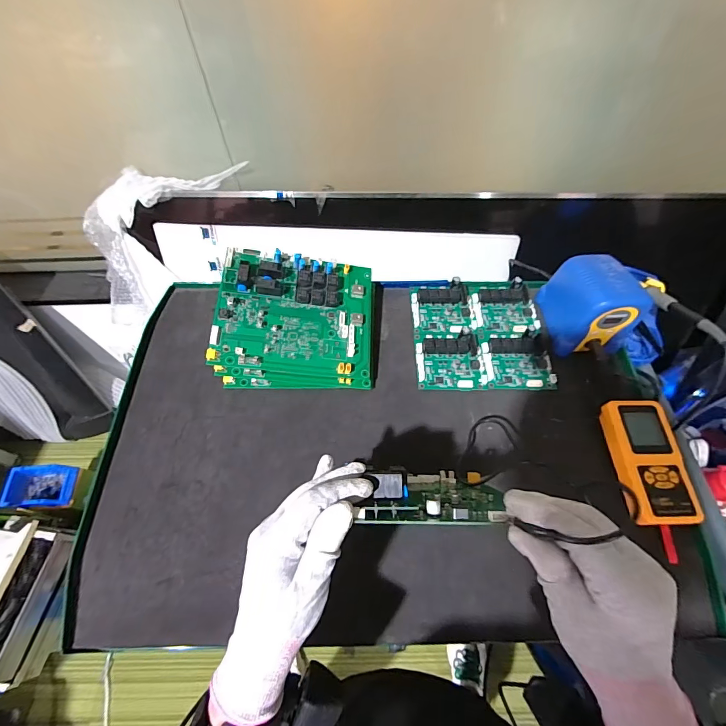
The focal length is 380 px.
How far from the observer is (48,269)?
101.4 cm

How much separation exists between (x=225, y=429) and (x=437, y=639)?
330mm

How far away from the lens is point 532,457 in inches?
18.37

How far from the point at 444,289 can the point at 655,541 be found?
40.2cm

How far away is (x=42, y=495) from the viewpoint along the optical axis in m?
1.04

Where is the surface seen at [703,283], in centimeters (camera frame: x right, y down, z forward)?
(101.8, -23.7, 114.6)

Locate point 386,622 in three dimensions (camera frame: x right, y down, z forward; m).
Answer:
(0.023, 0.261, 0.381)

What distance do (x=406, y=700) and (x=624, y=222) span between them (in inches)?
55.46

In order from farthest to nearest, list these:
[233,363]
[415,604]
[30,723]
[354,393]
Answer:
1. [30,723]
2. [354,393]
3. [233,363]
4. [415,604]

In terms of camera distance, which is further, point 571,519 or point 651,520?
point 651,520

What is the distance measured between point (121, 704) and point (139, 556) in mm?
1002

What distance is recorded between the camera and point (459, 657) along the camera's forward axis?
0.97 meters

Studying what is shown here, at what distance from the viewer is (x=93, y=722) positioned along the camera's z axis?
39.17 inches

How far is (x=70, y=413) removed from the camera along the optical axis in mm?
1241

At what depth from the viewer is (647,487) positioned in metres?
0.43

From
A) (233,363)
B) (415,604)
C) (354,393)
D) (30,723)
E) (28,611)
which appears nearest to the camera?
(415,604)

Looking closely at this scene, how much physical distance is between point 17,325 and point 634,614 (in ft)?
4.29

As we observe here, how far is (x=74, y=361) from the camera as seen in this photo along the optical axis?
114.0 cm

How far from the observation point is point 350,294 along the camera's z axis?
53.2 centimetres

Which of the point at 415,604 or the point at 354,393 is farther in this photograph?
the point at 354,393

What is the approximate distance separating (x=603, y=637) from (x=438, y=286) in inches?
18.61

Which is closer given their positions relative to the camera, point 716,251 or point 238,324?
point 238,324

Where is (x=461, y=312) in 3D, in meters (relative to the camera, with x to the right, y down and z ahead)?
(0.148, -0.076, 0.577)
